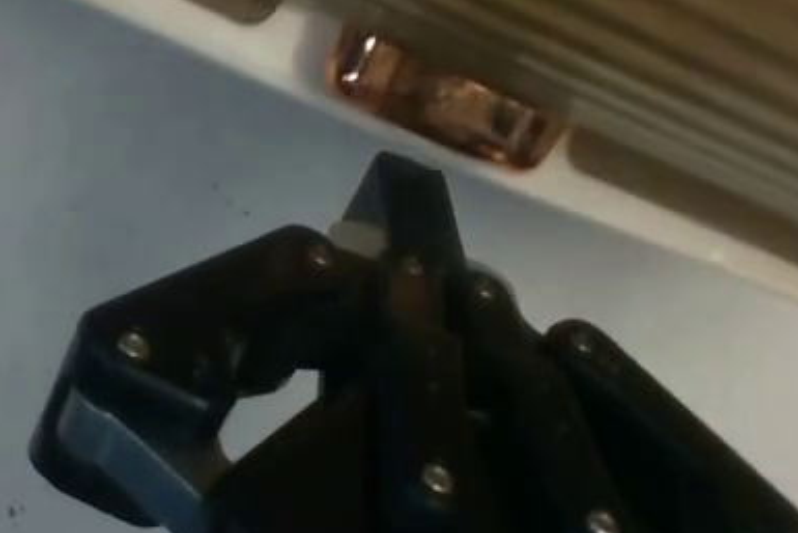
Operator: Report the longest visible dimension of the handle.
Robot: 4.7 centimeters.
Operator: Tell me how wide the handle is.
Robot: 1.2 centimeters.
